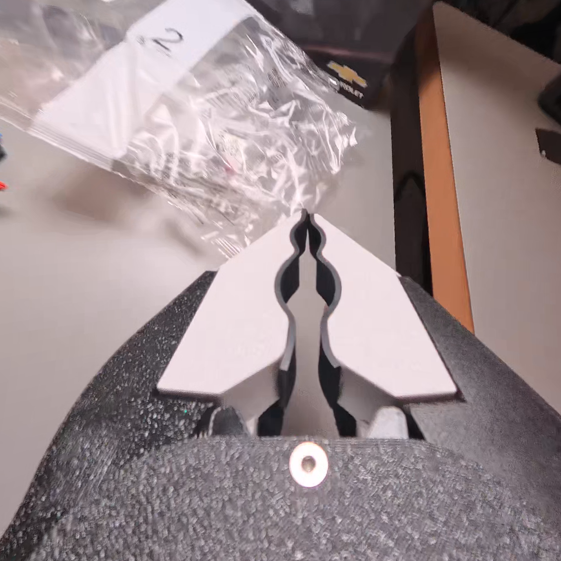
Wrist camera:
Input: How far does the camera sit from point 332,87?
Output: 29.5 cm
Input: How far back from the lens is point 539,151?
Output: 25.0 cm
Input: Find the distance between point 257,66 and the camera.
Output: 22.2 cm
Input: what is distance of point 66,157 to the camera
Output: 21.3 cm
